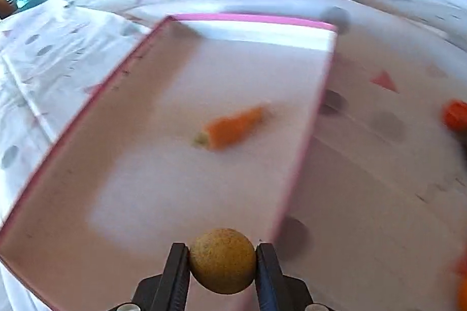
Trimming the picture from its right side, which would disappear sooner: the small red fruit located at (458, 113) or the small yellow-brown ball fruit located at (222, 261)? the small red fruit
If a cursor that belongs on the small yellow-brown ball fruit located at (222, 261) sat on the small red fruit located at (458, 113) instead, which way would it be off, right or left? right
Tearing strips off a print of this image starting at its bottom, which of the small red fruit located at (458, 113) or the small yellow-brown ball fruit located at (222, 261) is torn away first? the small yellow-brown ball fruit
